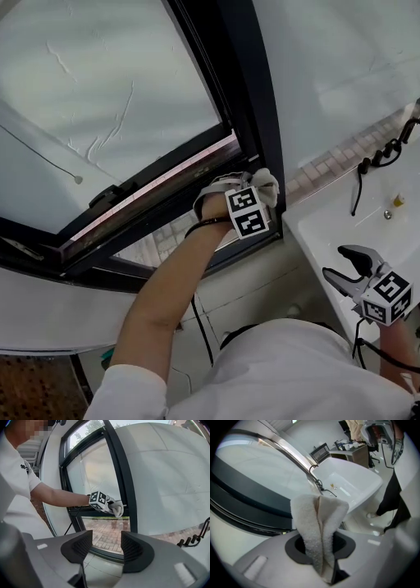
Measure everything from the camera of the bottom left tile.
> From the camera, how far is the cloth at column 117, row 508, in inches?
12.0
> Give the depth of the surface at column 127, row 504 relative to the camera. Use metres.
0.378
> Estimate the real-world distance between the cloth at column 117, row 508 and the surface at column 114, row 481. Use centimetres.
31.2
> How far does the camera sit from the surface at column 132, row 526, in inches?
15.4
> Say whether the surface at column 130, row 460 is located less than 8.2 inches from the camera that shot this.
No
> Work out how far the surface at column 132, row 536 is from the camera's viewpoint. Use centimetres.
6.5
